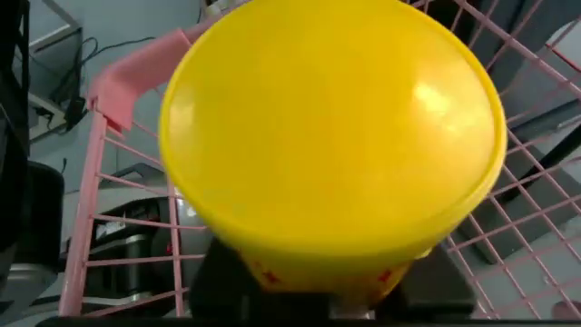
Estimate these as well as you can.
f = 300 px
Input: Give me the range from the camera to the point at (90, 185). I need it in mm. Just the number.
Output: 185
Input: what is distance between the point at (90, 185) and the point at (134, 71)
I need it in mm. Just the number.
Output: 93
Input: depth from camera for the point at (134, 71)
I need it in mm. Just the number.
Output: 223
